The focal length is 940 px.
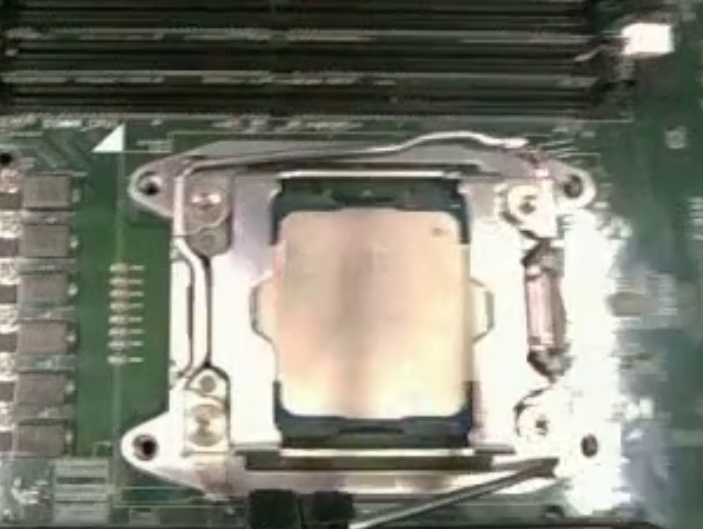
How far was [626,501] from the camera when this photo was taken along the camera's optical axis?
0.209 metres

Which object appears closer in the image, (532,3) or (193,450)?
(193,450)

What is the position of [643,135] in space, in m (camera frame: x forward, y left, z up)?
(0.218, -0.065, 0.030)

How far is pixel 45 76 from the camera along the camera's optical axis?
0.198 meters

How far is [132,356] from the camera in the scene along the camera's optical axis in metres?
0.196

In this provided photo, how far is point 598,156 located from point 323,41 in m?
0.067

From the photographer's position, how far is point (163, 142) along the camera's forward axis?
20.1cm

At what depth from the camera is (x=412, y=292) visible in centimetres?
19.9

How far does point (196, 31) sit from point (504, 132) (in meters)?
0.073

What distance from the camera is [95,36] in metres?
0.200

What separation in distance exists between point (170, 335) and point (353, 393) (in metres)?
0.040

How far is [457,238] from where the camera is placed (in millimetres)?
201

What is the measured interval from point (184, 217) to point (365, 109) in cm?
4.7

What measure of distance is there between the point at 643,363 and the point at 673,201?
0.121ft

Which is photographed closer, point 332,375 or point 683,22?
point 332,375

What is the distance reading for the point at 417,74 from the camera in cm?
21.1

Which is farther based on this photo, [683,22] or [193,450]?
[683,22]

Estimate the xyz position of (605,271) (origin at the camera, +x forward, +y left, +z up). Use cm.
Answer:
(21.4, -5.5, -0.1)

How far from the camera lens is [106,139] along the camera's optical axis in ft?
0.655

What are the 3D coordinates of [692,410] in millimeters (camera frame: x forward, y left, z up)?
(213, -72, -31)

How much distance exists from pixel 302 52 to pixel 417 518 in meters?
0.102
